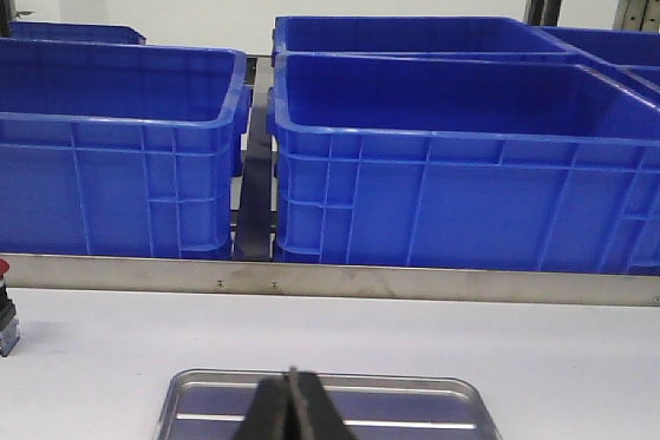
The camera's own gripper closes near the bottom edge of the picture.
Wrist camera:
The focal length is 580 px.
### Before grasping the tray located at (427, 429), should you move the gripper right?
Yep.

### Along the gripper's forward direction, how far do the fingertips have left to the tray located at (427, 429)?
253 mm.

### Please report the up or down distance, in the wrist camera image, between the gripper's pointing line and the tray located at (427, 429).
190 mm down.

